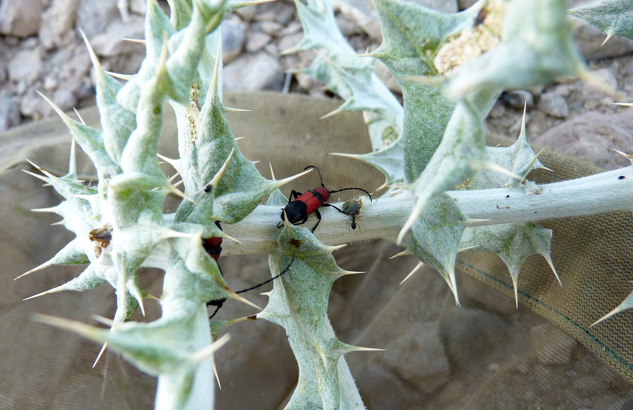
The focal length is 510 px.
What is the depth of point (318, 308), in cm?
12.3
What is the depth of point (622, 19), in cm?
12.9
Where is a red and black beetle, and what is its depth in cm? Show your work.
Position in the image: (310, 202)
Opposite edges: (277, 224), (361, 188)
Apparent size = sqrt((361 - 277)**2 + (224 - 188)**2) = 91 px
Real size ~ 2.3 cm
Depth = focal length * real size / apparent size = 510 * 2.3 / 91 = 12.9 cm
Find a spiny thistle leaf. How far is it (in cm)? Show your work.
Position in the image: (509, 233)
Opposite edges: (516, 303), (524, 112)
Apparent size = sqrt((524 - 516)**2 + (303 - 112)**2) = 191 px
Real size ~ 5.6 cm
Depth = focal length * real size / apparent size = 510 * 5.6 / 191 = 15.0 cm
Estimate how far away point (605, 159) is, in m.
0.19
